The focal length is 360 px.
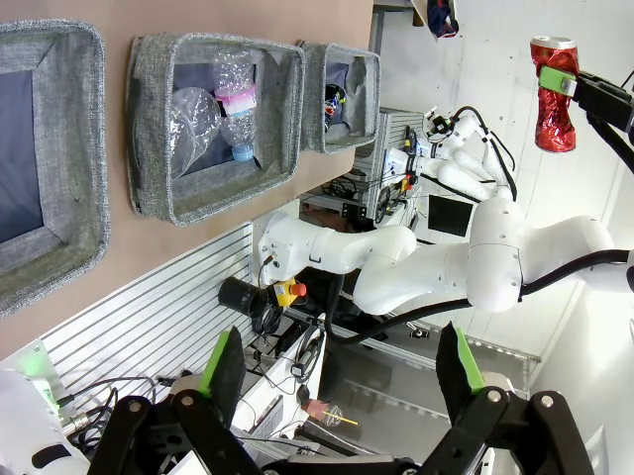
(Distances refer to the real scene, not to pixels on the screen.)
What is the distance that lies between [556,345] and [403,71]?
10.973ft

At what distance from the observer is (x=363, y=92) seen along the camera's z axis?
83.7 cm

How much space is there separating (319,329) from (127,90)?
1.10 meters

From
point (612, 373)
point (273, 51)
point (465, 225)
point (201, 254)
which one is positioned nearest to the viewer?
point (273, 51)

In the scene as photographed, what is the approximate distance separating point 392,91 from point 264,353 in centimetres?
315.0

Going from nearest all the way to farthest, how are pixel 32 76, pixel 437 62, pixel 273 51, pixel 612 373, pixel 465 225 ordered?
pixel 32 76
pixel 273 51
pixel 612 373
pixel 465 225
pixel 437 62

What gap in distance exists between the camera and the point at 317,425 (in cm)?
154.4

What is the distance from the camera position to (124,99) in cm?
34.7

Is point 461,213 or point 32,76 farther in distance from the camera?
point 461,213

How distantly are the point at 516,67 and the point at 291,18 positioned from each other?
3136 millimetres

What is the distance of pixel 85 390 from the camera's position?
0.53 metres

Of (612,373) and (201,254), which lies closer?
(201,254)

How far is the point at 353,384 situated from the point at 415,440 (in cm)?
82.4

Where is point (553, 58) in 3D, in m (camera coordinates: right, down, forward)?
(0.230, -0.183, 0.270)

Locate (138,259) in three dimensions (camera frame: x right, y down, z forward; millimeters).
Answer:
(-249, 23, 442)

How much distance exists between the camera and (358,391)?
321.3cm

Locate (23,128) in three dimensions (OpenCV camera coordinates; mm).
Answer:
(-284, -109, 242)

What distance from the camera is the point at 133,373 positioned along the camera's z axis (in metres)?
0.65

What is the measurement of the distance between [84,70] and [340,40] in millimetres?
671

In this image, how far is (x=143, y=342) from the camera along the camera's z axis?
668mm

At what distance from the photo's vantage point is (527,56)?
8.717 ft

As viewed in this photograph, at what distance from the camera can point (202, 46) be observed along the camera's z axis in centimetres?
40.1

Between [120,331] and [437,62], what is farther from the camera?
[437,62]
